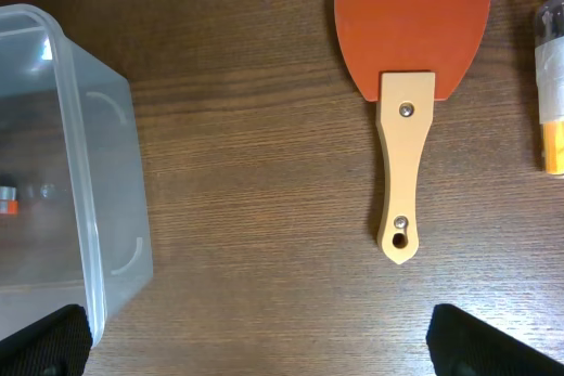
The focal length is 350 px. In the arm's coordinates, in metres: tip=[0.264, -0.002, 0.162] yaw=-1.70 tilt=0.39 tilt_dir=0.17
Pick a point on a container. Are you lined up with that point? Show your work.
Container: pixel (22, 112)
Where the gripper would land: (282, 226)
Error right in the picture ≈ -0.216 m
Error up in the picture ≈ 0.089 m
Picture right, in the arm's axes = (cos(yaw), sin(yaw)) = (cos(-1.70), sin(-1.70)) = (-0.129, -0.992)
Picture up, in the arm's axes = (-sin(yaw), cos(yaw)) = (0.992, -0.129)
Move = error right × picture right + error up × picture up = -0.216 × (-0.129, -0.992) + 0.089 × (0.992, -0.129) = (0.116, 0.203) m
Target = tip + move = (0.264, -0.002) + (0.116, 0.203) = (0.380, 0.201) m
Distance to move = √(0.116² + 0.203²) = 0.234 m
Lined up (within 0.02 m)? 0.234 ≥ 0.02, so no
